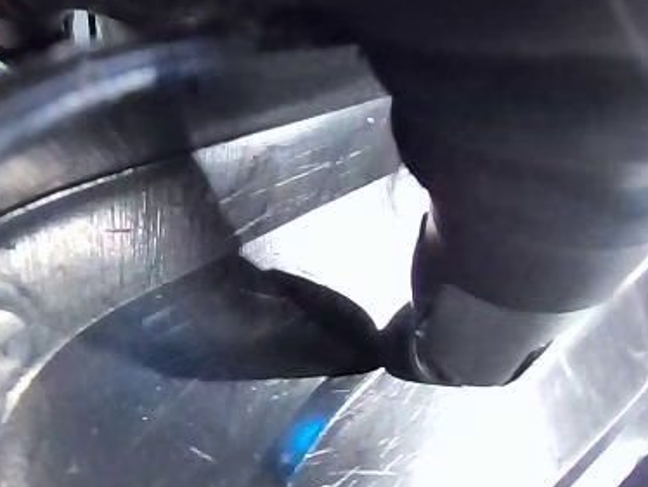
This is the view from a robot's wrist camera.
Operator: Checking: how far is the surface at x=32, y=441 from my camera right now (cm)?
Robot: The depth of the surface at x=32, y=441 is 7.1 centimeters.
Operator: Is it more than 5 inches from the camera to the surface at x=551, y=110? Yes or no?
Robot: no
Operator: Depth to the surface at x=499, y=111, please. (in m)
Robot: The camera sees the surface at x=499, y=111 at a depth of 0.083 meters.
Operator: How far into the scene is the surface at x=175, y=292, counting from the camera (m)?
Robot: The camera is separated from the surface at x=175, y=292 by 0.084 meters.
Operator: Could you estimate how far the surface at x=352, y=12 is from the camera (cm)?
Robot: The surface at x=352, y=12 sits 7.0 centimeters from the camera.
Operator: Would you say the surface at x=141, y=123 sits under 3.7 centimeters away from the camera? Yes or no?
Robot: no
